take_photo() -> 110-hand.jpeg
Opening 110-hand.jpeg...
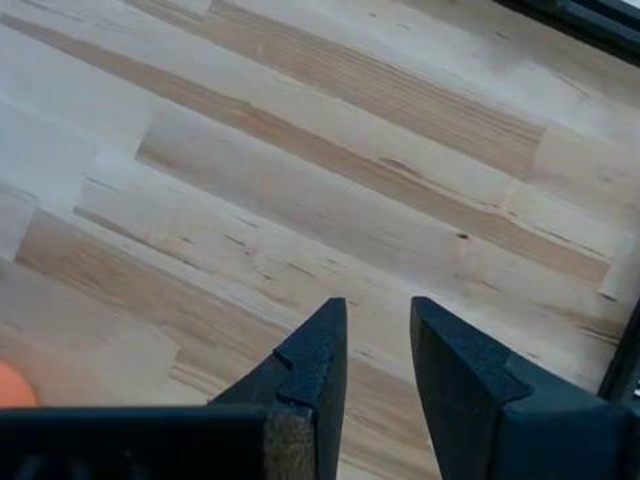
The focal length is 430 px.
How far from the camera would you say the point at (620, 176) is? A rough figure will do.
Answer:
27 cm
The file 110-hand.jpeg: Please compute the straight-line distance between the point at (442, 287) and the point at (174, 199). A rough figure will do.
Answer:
18 cm
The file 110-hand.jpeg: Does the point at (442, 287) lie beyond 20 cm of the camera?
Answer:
yes
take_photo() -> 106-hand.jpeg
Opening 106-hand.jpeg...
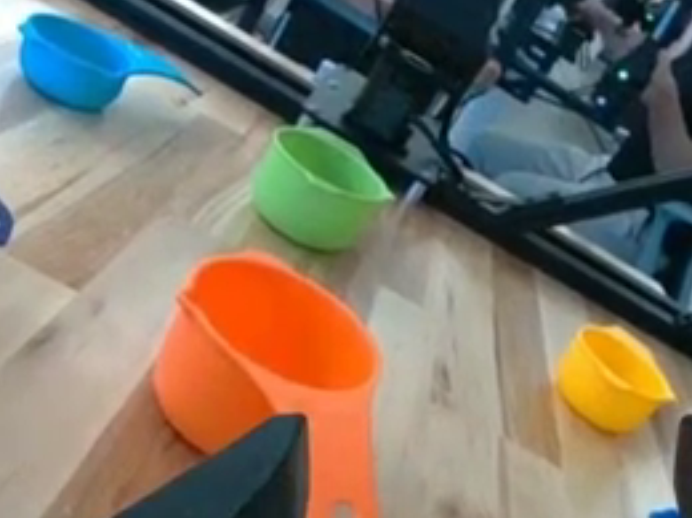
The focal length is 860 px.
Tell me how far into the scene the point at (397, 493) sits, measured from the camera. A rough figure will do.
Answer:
38 cm
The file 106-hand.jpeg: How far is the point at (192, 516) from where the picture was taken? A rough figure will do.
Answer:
8 cm
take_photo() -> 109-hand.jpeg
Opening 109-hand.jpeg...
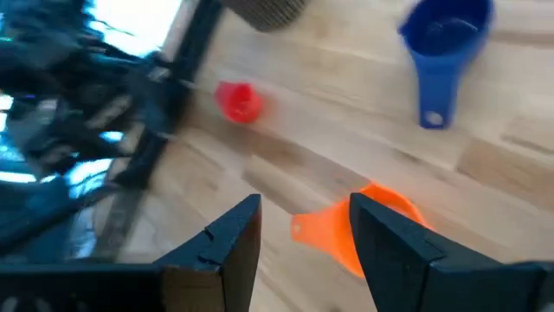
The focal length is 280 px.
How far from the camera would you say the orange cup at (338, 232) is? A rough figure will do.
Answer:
28 cm
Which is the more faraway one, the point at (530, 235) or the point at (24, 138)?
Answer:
the point at (24, 138)
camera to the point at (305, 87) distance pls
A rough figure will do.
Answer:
40 cm
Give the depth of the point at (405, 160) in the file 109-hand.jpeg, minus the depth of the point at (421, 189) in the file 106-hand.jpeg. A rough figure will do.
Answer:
-43 cm
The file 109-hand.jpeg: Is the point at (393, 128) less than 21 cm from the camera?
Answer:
no
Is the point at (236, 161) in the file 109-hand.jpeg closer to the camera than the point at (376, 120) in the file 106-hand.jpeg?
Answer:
yes
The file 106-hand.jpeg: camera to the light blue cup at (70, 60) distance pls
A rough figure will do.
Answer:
53 cm
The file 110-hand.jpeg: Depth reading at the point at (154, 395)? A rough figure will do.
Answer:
28 cm
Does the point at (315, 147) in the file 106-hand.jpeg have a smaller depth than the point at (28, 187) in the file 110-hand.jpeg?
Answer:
no
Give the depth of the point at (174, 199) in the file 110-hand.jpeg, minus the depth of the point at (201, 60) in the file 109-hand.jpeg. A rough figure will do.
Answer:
-27 cm
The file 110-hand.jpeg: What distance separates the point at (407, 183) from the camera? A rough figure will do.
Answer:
27 cm
